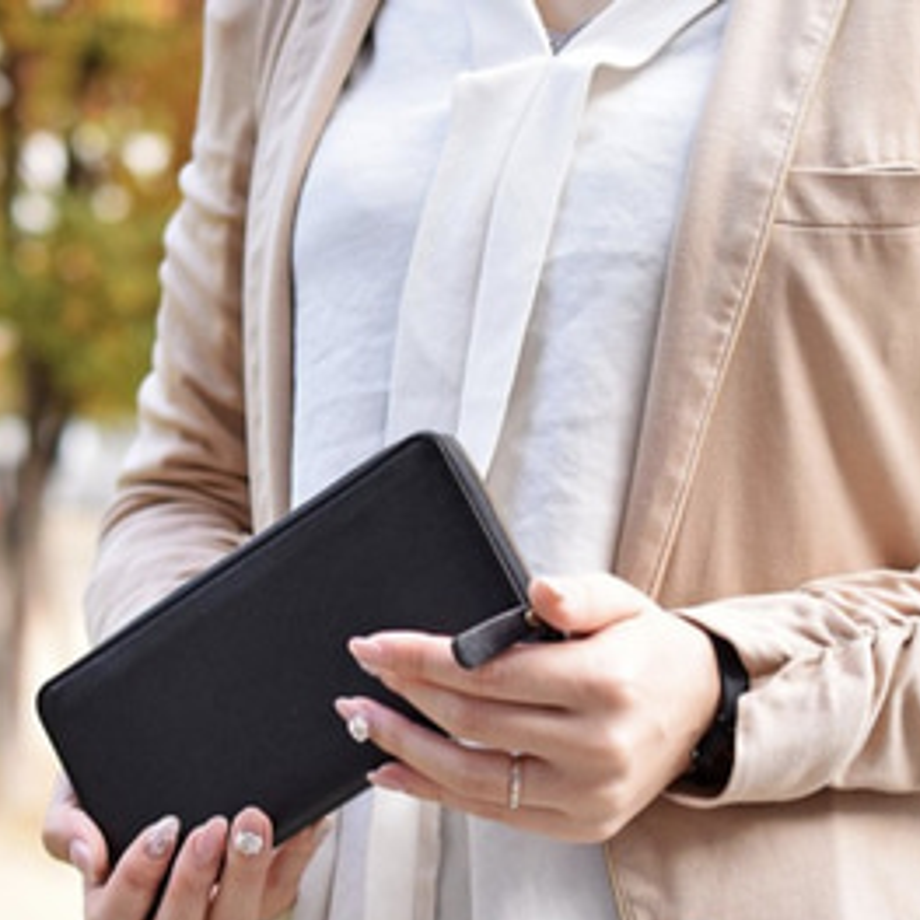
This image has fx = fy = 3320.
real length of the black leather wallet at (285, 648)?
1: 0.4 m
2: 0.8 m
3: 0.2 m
3
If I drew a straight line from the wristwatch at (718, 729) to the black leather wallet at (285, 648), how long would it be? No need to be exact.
0.2 m
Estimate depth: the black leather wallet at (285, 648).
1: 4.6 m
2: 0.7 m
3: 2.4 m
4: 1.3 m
4
